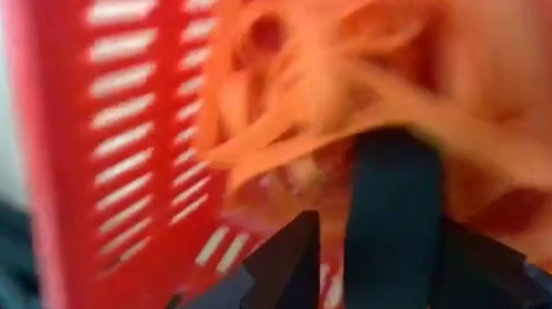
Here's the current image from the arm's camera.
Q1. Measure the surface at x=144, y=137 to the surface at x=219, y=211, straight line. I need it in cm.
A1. 4.9 cm

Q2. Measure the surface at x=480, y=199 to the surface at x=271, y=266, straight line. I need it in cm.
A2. 5.2 cm

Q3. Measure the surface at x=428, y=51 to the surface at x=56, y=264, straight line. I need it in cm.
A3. 9.4 cm

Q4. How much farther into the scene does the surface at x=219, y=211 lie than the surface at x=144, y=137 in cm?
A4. 4.2 cm

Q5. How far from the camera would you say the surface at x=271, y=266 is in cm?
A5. 7.2 cm

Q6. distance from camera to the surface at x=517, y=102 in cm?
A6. 8.4 cm

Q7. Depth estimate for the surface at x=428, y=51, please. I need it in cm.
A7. 9.2 cm

